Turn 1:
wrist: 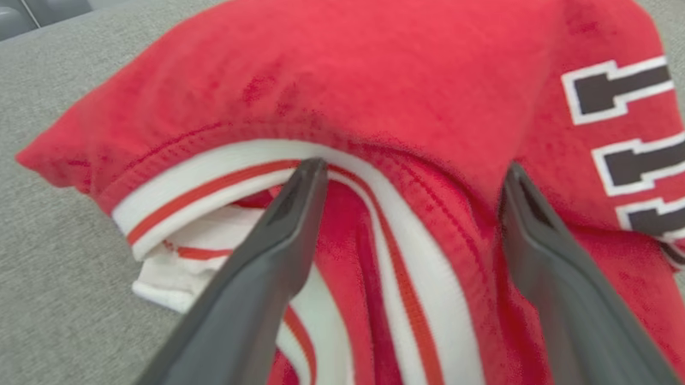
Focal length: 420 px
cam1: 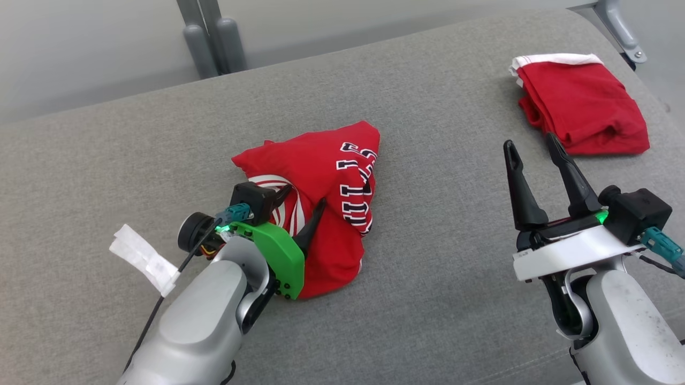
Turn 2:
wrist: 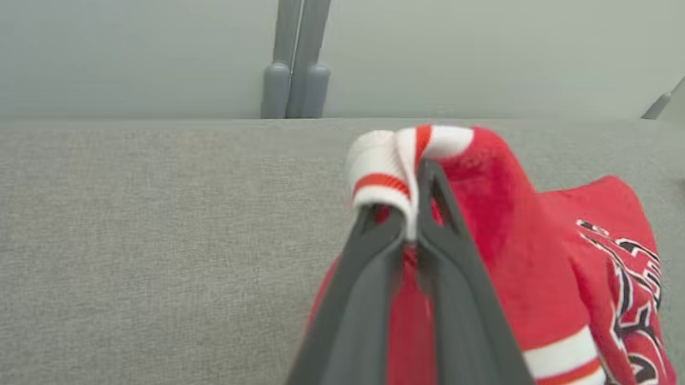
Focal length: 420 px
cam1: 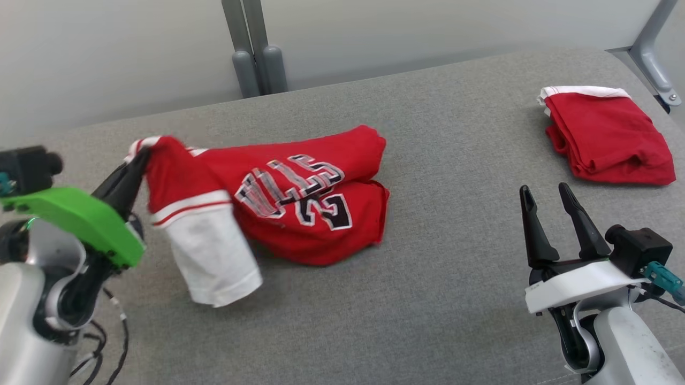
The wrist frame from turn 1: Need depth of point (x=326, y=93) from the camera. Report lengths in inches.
Estimated at 3.5 in.
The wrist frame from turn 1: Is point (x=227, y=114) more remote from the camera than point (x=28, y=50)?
nope
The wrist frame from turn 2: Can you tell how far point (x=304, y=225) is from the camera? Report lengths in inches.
Around 13.0 in.
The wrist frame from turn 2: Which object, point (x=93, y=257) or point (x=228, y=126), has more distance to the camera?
Looks like point (x=228, y=126).
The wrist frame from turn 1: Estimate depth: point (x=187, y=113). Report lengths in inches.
Depth: 4.3 in.
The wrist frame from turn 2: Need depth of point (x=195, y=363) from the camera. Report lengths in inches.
Its depth is about 10.1 in.
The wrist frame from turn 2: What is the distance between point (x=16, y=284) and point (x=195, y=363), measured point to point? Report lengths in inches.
Best guess: 4.5 in.
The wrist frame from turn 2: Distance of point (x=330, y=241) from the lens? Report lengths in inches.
Looks like 12.8 in.
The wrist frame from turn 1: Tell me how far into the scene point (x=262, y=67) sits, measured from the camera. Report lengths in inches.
Close to 3.8 in.
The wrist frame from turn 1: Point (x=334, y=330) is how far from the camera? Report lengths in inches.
It's roughly 4.1 in from the lens.
